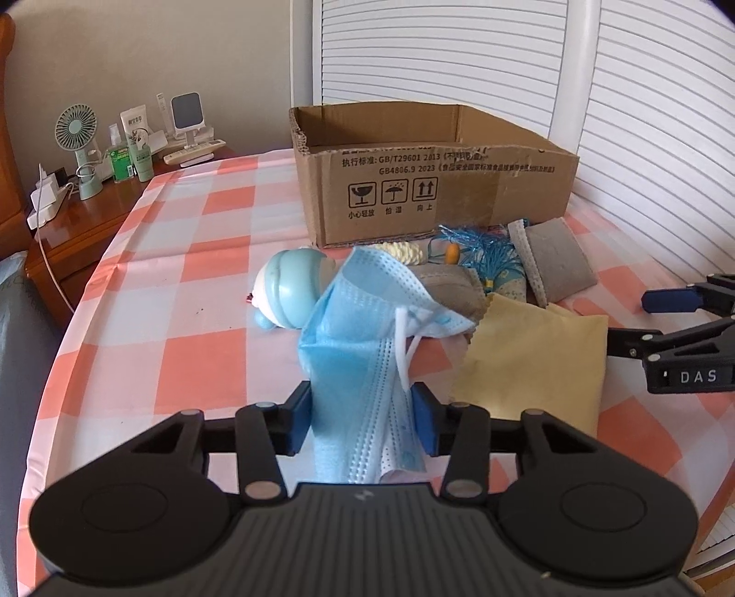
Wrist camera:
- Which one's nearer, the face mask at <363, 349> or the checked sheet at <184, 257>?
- The face mask
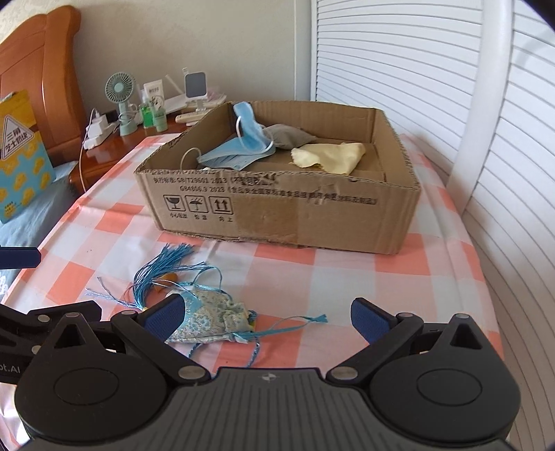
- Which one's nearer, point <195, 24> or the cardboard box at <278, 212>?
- The cardboard box at <278, 212>
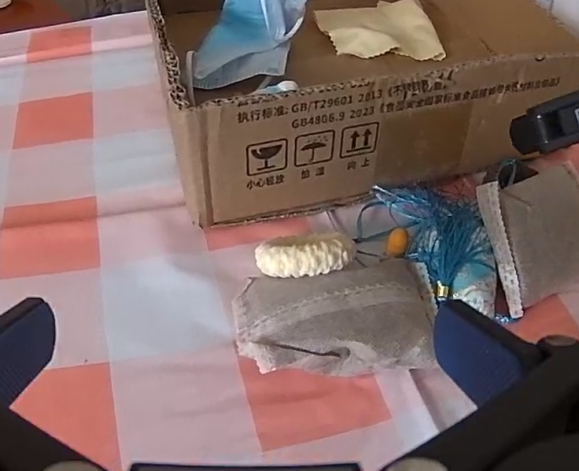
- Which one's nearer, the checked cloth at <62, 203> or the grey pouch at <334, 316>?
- The grey pouch
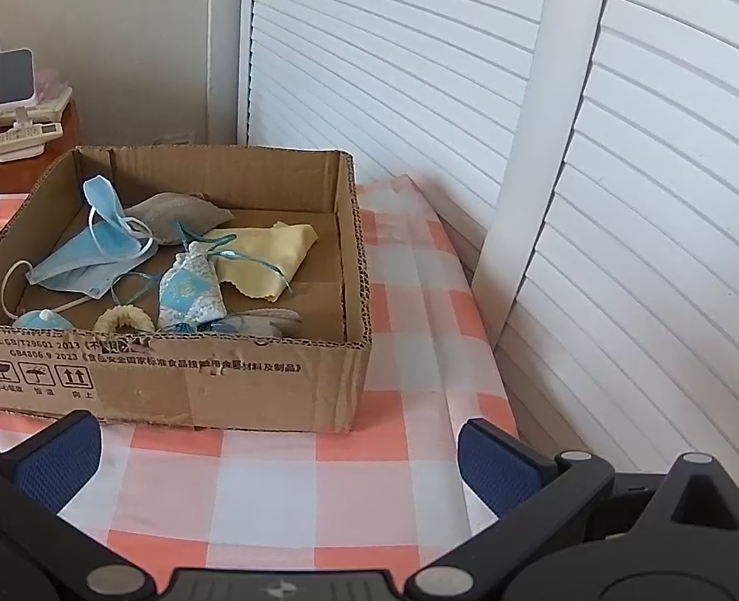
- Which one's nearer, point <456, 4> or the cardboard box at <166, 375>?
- The cardboard box at <166, 375>
